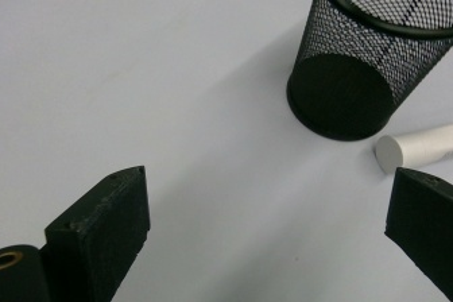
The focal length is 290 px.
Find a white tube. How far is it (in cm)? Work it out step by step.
Position in the image: (411, 150)
Edges: (440, 128), (445, 156)
Span in pixels = √((445 - 440)² + (156 - 128)²) = 28 px
True span ≈ 2.0 cm
Depth = focal length × true span / span in pixels = 290 × 2.0 / 28 = 20.7 cm
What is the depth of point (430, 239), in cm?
7.9
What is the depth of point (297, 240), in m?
0.187
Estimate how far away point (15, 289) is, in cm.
5.2
